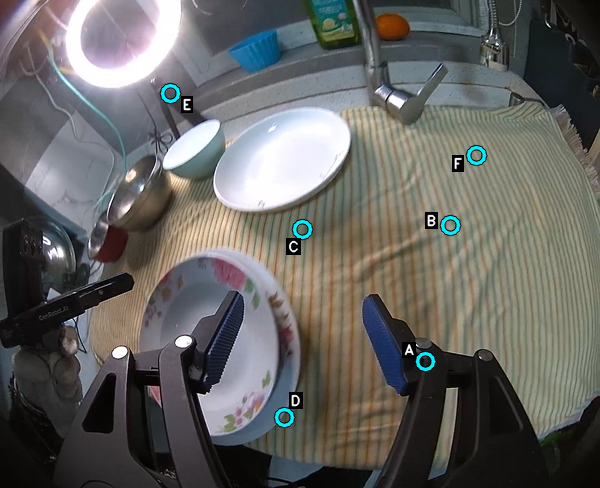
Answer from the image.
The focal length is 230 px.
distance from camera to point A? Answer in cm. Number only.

6

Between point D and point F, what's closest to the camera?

point D

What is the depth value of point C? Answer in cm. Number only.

24

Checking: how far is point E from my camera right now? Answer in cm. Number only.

34

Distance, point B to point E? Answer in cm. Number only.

51

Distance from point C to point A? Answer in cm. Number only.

19

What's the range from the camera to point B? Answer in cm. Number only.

19

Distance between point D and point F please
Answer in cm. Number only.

35

